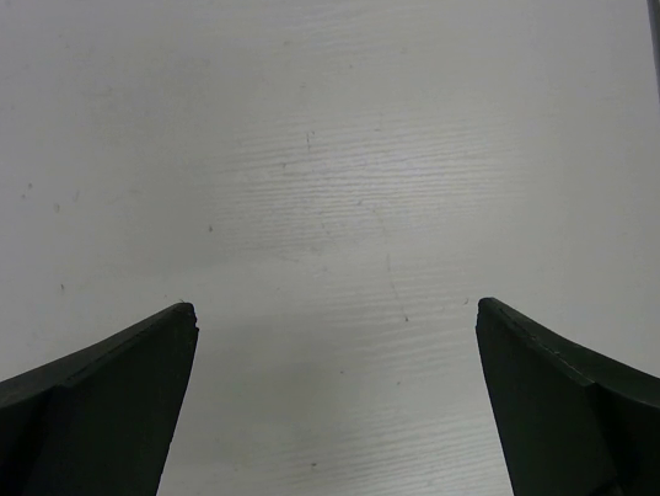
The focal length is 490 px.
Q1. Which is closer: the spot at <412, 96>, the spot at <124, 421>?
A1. the spot at <124, 421>

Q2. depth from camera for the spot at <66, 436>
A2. 0.084 metres

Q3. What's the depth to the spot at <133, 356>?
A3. 0.109 metres

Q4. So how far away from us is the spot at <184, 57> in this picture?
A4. 0.283 metres

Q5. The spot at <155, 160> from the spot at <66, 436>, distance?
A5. 0.219 metres

